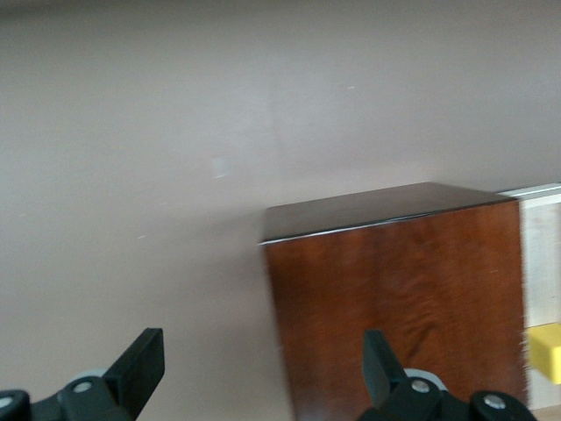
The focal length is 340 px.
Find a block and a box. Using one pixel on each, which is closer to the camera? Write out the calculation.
Block: at (545, 352), depth ≈ 41.2 cm
Box: at (394, 307), depth ≈ 33.3 cm
Comparison: 33.3 < 41.2
Answer: box
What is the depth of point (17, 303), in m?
0.533
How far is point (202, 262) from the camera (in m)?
0.531
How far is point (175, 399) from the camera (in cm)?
56.8
